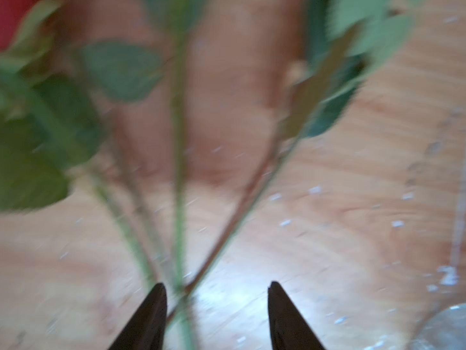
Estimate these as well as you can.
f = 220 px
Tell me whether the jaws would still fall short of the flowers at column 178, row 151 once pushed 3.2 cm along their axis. yes
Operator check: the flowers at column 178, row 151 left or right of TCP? left
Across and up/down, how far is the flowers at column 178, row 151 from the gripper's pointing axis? 2.1 cm left, then 3.6 cm up
